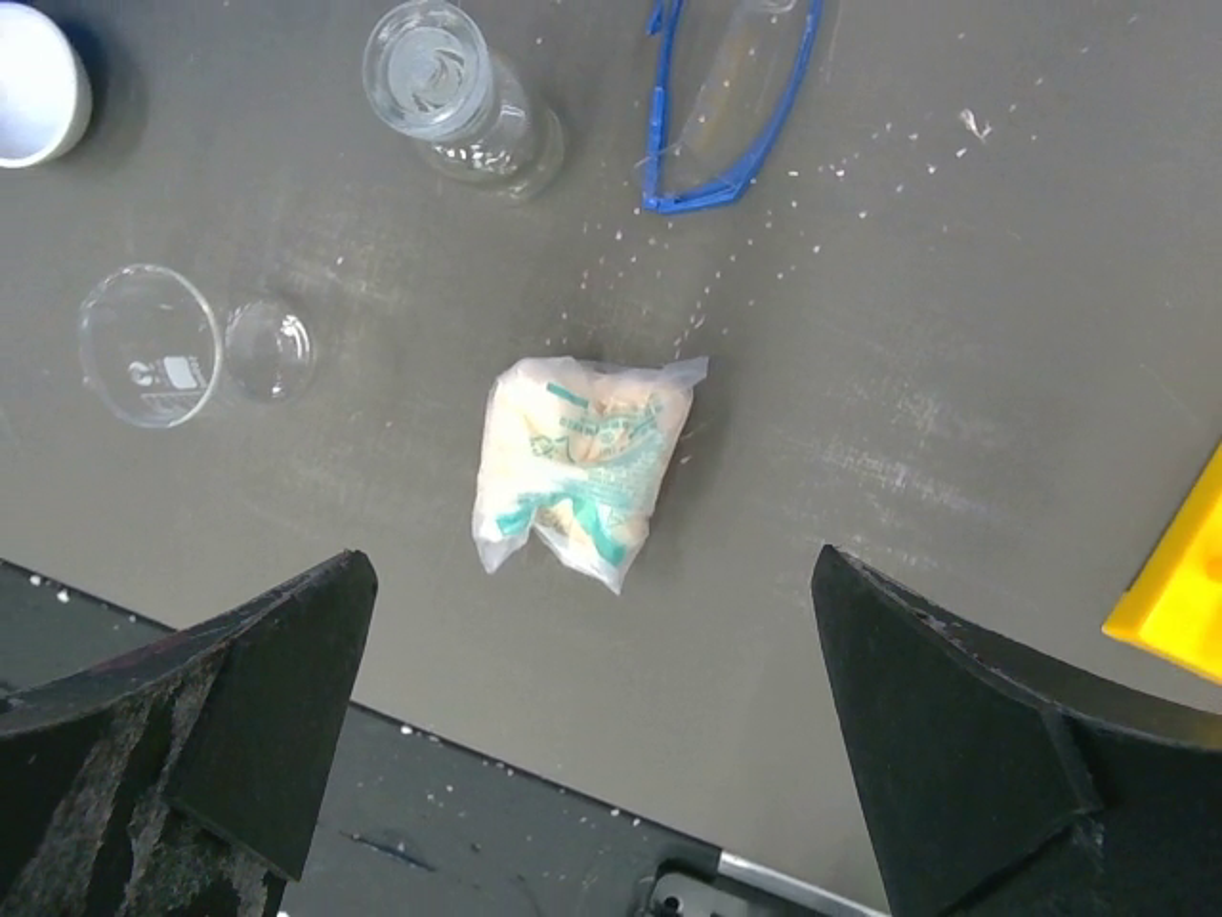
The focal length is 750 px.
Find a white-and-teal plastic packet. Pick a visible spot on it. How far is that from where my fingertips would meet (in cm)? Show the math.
Where the fingertips would meet: pixel (592, 566), depth ~ 14.9 cm
White-and-teal plastic packet: pixel (573, 469), depth ~ 27.6 cm
Ahead = object depth - fingertip depth = 27.6 - 14.9 = 12.7 cm
Right of the fingertips ~ -1.0 cm
Down from the fingertips ~ -1.9 cm
Total distance = sqrt(ahead**2 + right**2 + down**2) = sqrt(12.7**2 + (-1.0)**2 + (-1.9)**2) = 12.9 cm
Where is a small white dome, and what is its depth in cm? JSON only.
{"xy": [39, 86], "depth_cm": 31.5}
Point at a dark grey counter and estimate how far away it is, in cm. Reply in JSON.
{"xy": [917, 344], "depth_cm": 28.7}
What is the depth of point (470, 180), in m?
0.26
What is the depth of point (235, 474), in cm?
34.3
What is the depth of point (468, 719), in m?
0.34
